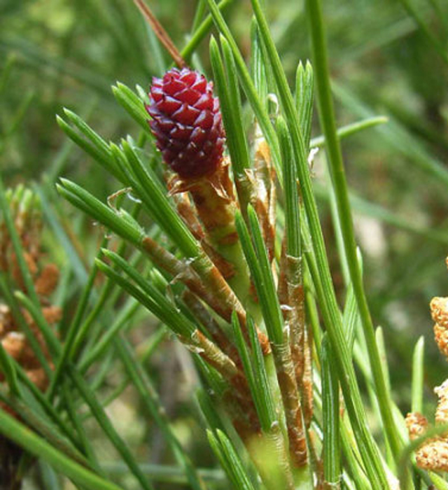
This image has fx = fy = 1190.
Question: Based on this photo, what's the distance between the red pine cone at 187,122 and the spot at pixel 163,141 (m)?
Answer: Estimated: 0.003 m.

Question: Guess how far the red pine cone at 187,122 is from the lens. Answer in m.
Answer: It's 0.117 m away.

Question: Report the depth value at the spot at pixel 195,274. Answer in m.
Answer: About 0.121 m.

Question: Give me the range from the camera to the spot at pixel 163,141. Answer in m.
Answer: Looks like 0.118 m.

